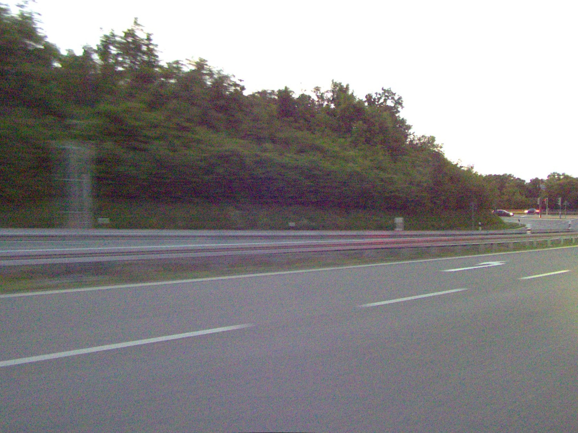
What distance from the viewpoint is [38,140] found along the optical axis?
20023 millimetres

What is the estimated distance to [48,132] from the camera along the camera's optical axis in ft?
68.3

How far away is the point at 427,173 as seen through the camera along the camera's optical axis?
42854mm

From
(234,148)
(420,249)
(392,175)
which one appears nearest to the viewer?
(420,249)

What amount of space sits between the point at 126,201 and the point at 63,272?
44.1 feet

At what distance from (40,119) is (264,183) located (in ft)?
50.8

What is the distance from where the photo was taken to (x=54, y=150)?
19.7 m

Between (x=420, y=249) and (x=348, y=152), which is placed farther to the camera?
(x=348, y=152)

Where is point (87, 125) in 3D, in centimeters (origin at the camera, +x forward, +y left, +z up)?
(2209, 1269, 550)

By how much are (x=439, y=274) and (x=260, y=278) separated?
5.07 m

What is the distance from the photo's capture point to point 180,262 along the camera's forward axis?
10.4 metres

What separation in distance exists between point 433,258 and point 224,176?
1497cm

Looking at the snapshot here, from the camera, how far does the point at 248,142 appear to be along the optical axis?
89.3 feet

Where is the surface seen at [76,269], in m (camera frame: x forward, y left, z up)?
(9.20, 5.62, -1.35)

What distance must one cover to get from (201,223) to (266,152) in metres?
8.44

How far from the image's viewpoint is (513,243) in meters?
22.1

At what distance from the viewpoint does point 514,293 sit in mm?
7814

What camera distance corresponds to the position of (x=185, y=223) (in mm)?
21809

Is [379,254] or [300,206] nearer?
[379,254]

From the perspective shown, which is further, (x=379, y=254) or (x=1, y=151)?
(x=1, y=151)

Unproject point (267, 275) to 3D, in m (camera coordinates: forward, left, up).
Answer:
(9.44, 0.58, -1.50)

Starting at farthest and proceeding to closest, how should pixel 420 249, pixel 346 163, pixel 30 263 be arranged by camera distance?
pixel 346 163, pixel 420 249, pixel 30 263

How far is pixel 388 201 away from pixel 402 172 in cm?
493
